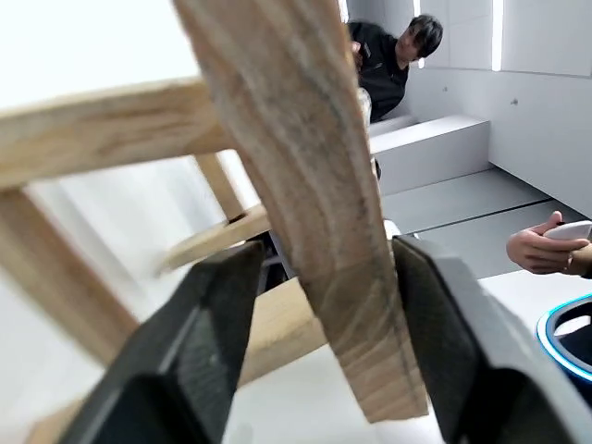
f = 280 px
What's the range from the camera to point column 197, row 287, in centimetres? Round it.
It's 7 cm away.

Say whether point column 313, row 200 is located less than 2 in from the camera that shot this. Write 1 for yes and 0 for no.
0

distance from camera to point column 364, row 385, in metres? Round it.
Its depth is about 0.11 m.

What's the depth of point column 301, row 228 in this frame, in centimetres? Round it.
8 cm, roughly.

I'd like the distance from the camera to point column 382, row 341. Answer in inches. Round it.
Looks like 4 in.

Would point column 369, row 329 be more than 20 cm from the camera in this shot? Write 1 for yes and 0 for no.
0

